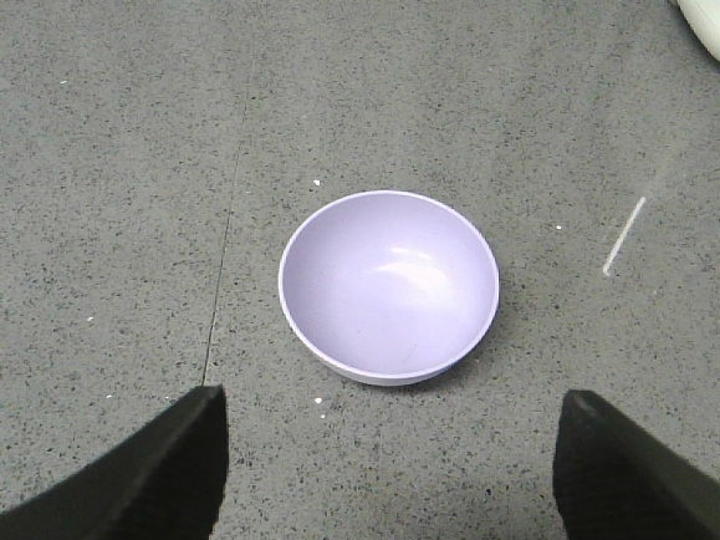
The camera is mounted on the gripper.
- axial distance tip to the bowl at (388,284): 287 millimetres.
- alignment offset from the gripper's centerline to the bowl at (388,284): Left by 3 millimetres / down by 82 millimetres.
